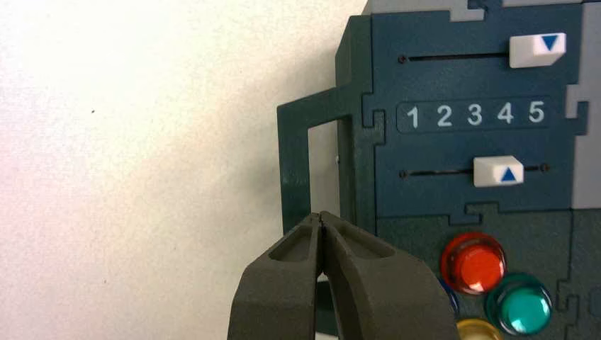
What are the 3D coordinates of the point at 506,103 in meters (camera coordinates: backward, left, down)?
(-0.151, -0.102, -0.033)

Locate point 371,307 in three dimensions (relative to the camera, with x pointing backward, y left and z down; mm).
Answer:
(-71, -17, 32)

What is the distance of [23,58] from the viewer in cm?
23.3

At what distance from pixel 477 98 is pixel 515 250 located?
8.2cm

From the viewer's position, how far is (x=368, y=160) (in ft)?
0.508

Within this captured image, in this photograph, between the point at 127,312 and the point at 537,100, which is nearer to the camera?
the point at 537,100

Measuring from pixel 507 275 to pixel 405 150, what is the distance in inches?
3.39

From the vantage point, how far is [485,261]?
15.1cm

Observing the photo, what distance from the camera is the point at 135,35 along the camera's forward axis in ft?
0.753

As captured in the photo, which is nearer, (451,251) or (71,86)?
(451,251)

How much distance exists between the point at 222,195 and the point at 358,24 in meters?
0.157

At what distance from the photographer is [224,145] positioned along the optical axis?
23.7cm

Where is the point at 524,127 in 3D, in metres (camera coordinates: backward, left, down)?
(-0.152, -0.112, -0.022)

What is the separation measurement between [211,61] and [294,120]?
4.46 inches

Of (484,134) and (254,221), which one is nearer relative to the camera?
(484,134)

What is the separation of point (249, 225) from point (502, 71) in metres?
0.192

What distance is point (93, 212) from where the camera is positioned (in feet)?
0.805

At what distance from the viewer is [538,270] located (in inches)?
6.29

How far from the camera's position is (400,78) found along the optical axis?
0.491 ft

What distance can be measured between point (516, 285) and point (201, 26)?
260 mm

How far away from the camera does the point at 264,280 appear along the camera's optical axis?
7.7 cm
